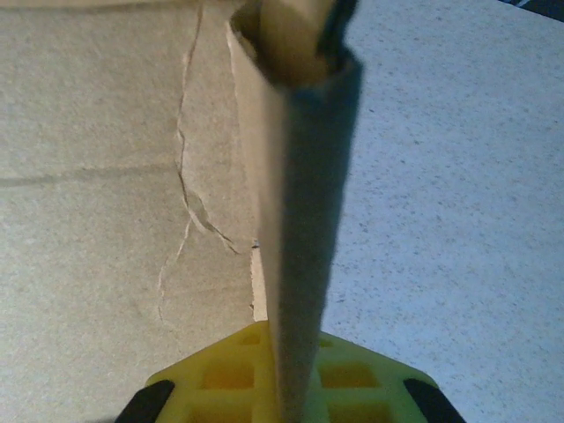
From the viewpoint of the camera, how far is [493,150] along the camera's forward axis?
0.378 m

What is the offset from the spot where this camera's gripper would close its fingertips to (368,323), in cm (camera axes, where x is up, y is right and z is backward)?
(-6.8, 7.9, -23.1)

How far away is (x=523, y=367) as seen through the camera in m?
0.371

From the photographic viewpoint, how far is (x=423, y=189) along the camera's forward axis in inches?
13.76

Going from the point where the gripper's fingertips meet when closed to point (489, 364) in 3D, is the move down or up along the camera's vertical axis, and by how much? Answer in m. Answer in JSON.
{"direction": "down", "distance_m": 0.123}

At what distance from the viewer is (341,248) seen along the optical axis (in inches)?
12.64

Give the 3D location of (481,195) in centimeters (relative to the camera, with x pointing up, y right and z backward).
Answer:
(2.1, 21.4, -36.9)

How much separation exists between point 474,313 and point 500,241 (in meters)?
0.084

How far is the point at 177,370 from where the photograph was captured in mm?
67

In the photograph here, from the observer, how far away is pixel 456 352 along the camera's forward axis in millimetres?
349

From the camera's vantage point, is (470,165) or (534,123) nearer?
(470,165)

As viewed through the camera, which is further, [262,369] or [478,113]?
[478,113]

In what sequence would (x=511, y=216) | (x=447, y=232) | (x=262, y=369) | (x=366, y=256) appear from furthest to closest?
1. (x=511, y=216)
2. (x=447, y=232)
3. (x=366, y=256)
4. (x=262, y=369)

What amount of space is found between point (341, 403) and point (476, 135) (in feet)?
1.283

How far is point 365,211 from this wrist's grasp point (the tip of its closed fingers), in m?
0.252

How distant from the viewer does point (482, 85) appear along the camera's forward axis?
379 millimetres

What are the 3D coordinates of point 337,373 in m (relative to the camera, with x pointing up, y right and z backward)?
(-0.033, 0.011, -0.072)

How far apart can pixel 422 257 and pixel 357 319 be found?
9.2 centimetres

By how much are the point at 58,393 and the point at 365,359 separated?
267mm

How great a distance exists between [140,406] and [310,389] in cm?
2.9

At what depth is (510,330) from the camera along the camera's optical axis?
1.212 feet

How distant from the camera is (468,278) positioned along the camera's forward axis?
14.10 inches

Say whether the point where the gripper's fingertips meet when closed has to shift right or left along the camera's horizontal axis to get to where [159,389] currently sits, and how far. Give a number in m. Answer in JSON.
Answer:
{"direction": "left", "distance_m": 0.023}

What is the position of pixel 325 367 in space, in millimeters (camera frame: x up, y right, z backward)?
(-32, 9, -71)

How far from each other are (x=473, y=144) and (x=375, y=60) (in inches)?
5.53

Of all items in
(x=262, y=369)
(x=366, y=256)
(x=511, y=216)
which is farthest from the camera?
(x=511, y=216)
